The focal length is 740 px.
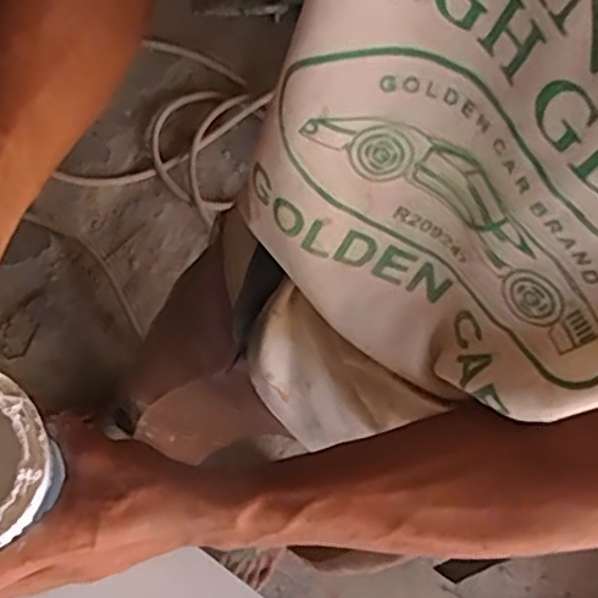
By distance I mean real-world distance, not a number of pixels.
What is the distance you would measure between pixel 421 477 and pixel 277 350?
7.36 inches

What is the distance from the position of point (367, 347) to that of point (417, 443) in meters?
0.061

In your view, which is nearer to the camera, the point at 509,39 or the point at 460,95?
the point at 509,39

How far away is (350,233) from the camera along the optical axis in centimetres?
39.5

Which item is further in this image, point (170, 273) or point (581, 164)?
point (170, 273)

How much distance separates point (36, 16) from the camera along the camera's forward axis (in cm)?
36.9

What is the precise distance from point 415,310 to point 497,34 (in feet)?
0.518

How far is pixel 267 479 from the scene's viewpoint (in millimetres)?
415

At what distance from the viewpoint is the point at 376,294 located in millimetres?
416

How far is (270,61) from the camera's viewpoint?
1.692m

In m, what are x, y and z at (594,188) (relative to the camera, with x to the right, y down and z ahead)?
(0.100, -0.036, 0.285)

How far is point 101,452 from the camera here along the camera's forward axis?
0.424m

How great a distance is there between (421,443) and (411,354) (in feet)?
0.162

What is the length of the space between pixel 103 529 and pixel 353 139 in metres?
0.246

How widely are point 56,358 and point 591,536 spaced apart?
113.9 centimetres

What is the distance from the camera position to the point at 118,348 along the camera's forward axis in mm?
1383

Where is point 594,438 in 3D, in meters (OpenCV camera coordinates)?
(0.134, 0.066, 0.361)

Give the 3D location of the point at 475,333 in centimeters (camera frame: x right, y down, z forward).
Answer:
(8.7, 2.0, 39.6)

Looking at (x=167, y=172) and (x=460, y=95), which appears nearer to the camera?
(x=460, y=95)

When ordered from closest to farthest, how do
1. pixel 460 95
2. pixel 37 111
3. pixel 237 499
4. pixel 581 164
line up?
1. pixel 581 164
2. pixel 460 95
3. pixel 37 111
4. pixel 237 499

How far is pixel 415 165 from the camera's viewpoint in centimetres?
35.8

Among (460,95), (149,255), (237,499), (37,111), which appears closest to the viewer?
(460,95)

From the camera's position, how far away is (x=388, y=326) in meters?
0.421
